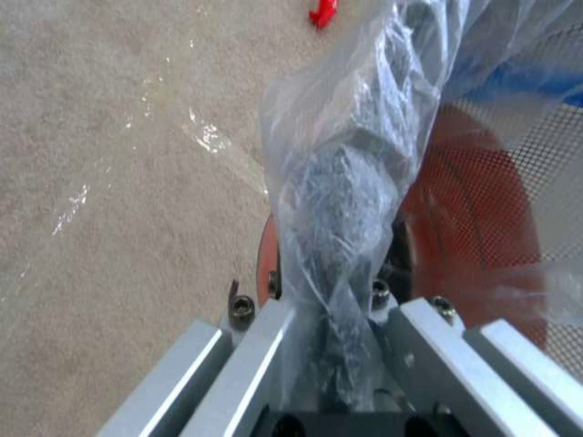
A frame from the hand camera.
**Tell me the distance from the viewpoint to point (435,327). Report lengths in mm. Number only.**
81

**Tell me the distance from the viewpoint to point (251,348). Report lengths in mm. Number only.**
78

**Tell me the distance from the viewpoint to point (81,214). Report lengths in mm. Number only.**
414

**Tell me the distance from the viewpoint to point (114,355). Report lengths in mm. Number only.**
386

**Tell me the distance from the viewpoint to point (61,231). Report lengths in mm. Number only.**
398

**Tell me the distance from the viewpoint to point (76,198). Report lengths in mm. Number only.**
418

